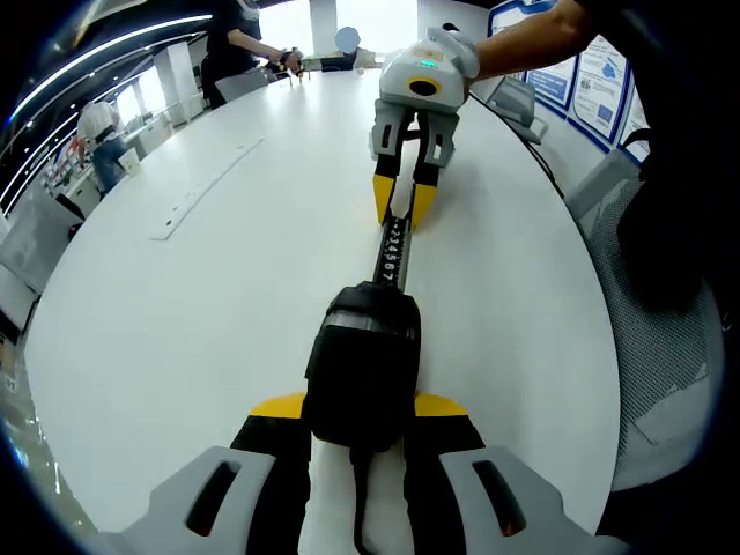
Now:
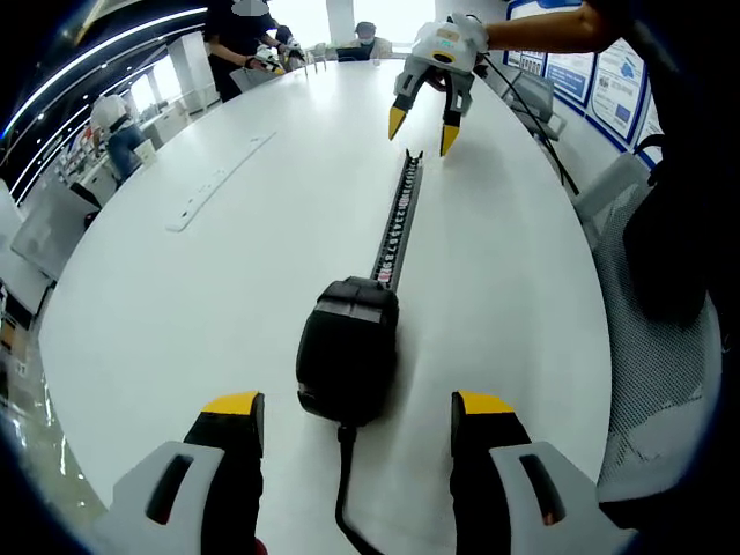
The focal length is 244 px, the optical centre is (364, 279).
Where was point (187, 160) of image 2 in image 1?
[172, 168]
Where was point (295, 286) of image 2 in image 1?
[289, 298]
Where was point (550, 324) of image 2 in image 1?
[553, 326]
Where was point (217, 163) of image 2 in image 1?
[203, 171]
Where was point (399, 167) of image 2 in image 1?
hidden
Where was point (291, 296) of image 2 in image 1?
[286, 309]
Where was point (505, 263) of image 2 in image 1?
[505, 268]
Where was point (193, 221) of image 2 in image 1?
[178, 229]
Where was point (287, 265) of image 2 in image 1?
[279, 276]
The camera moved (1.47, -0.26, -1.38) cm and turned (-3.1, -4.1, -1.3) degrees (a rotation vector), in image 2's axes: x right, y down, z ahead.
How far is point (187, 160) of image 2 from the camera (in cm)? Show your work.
Match in image 1: (172, 168)
Lens distortion: too large to triangulate
Estimated depth ≈ 43.9 cm
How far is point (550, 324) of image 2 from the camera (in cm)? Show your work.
Match in image 1: (553, 326)
Lens distortion: too large to triangulate
Estimated depth ≈ 18.8 cm
